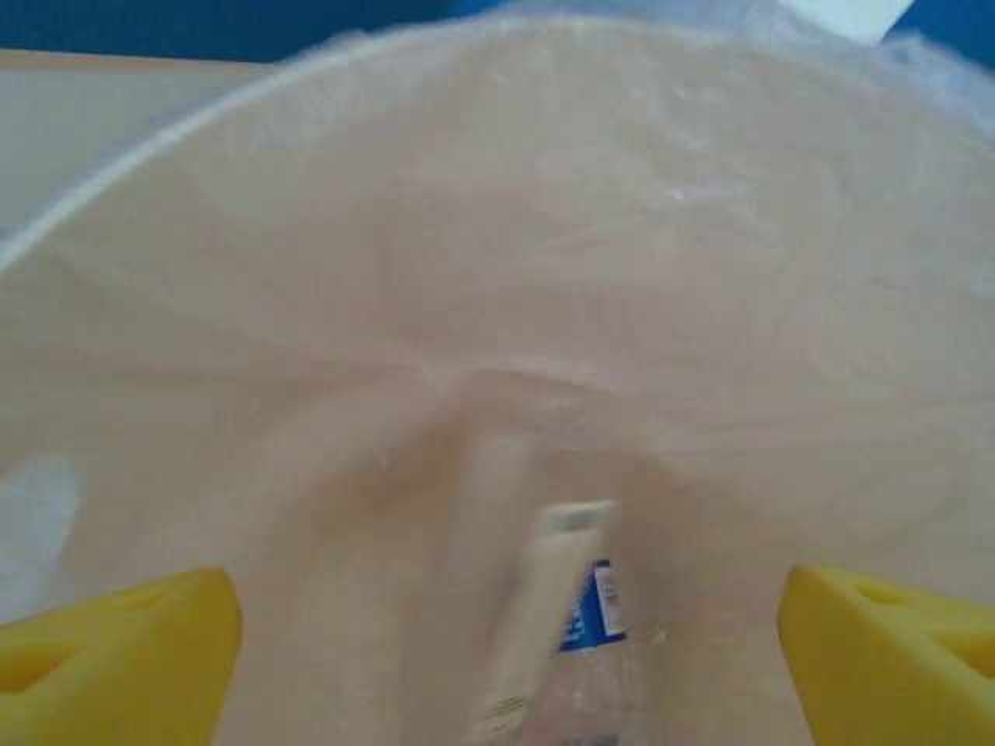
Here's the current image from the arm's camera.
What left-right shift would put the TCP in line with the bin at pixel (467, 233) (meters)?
left: 0.011 meters
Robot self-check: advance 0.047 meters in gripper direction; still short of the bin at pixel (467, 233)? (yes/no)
yes
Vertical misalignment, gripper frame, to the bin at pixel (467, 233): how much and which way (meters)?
up: 0.032 meters
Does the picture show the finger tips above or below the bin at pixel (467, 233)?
below
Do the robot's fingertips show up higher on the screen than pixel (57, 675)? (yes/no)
yes
